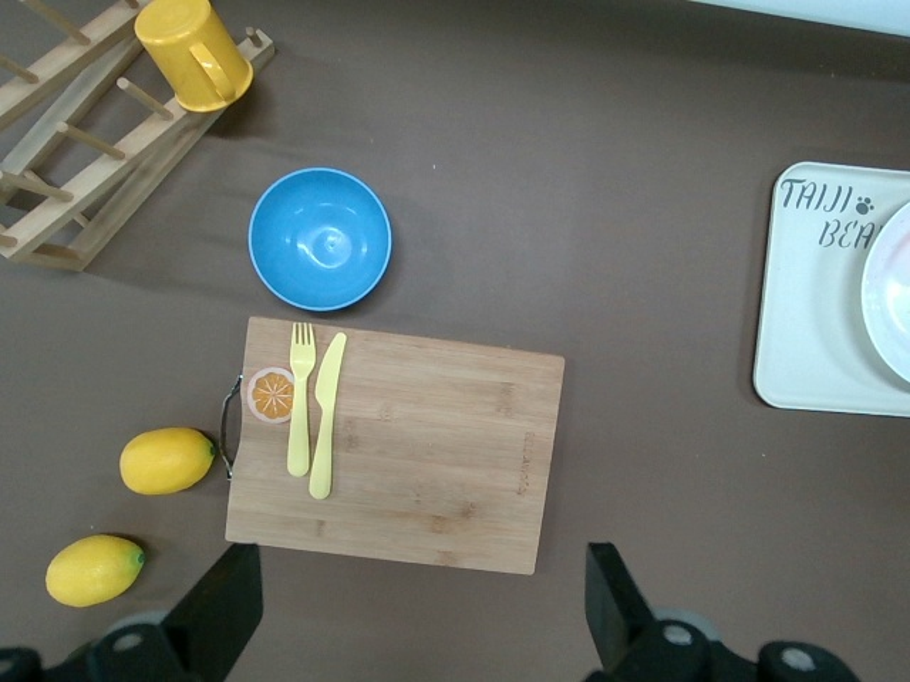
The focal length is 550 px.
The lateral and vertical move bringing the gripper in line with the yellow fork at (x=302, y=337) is 5.9 in to the left and 1.5 in up.
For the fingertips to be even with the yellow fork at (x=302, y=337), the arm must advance 15.8 in.
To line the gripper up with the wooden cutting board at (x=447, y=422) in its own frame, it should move 0.1 in to the left and 2.1 in down.
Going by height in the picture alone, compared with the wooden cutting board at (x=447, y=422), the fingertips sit lower.
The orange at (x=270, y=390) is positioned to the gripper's left.
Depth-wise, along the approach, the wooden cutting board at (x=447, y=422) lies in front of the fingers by 16.1 in.
